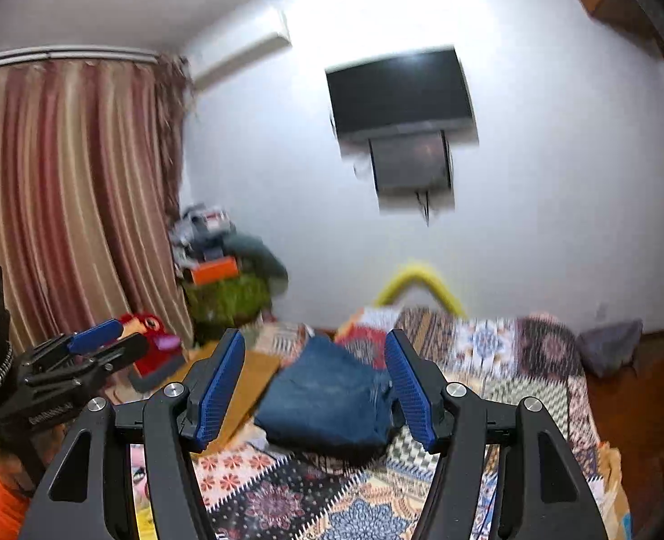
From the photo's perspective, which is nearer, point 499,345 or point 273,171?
point 499,345

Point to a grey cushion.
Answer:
(610, 347)

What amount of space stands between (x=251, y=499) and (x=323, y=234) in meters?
1.456

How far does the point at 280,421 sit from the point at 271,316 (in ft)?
5.216

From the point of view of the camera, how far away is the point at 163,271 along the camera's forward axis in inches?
62.42

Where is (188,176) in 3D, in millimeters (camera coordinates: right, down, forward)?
(-1169, -767, 1976)

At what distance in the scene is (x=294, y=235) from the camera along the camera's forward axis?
1.737m

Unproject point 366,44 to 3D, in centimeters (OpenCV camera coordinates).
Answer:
(22.1, -124.8, 116.6)

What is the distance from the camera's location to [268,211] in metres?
1.762

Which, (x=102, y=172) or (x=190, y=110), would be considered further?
(x=190, y=110)

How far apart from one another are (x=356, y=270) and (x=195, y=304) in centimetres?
105.1

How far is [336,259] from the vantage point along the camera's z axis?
1673 mm

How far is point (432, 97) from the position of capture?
1111 millimetres

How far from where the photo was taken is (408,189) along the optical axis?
1310 mm

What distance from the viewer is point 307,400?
0.448 m

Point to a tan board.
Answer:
(248, 374)

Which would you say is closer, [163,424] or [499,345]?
[163,424]

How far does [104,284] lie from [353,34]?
6.857 ft

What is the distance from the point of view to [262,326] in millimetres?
1232
